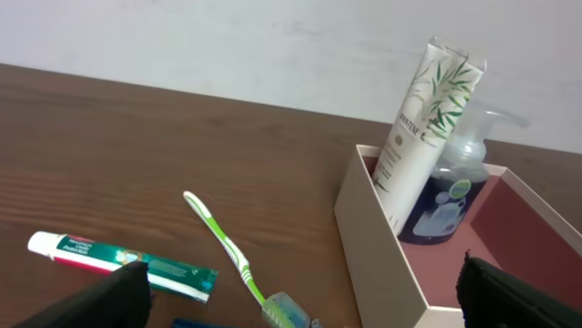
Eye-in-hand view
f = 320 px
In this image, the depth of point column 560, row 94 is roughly 25.5 in.
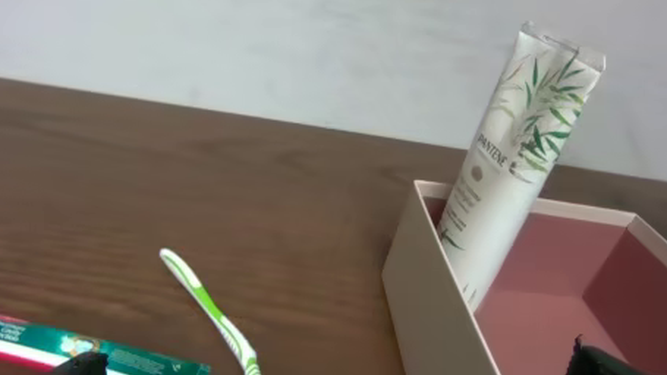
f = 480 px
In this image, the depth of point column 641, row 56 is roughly 24.5 in.
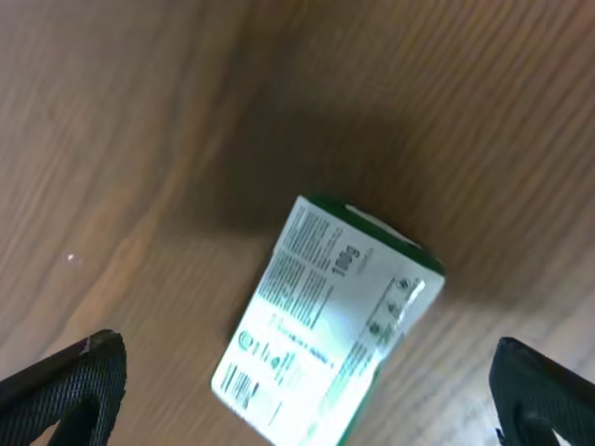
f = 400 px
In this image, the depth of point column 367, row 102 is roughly 6.3 in.
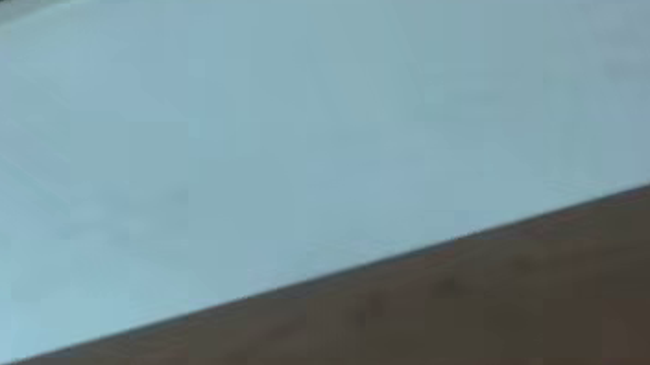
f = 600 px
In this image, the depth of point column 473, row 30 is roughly 22.7 in.
